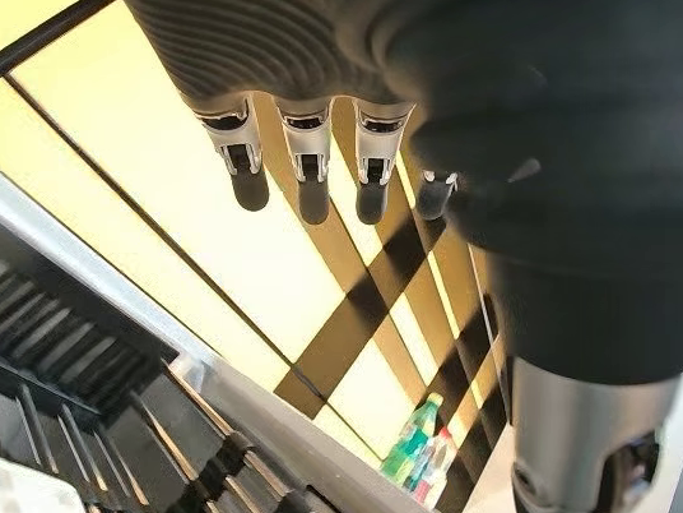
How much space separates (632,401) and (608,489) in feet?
0.080

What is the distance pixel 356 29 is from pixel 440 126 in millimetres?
20

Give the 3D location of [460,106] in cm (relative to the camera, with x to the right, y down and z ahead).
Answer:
(1.7, -2.2, 6.1)

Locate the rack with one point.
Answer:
[68,479]

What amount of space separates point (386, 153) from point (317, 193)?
0.037 m

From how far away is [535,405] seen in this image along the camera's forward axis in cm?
7.8

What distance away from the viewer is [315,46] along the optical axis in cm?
7.7

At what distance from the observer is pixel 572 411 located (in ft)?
0.239

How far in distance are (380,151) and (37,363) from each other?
22.55 inches

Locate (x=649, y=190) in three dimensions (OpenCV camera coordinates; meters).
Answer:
(0.041, -0.009, 0.055)

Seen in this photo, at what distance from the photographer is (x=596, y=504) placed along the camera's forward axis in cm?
8.0

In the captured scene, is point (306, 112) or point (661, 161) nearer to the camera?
point (661, 161)

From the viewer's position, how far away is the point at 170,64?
0.090 m

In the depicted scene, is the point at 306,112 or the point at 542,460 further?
the point at 306,112

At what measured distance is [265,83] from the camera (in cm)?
9.0

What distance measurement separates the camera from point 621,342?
0.065 metres

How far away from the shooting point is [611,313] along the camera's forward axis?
6.3 cm
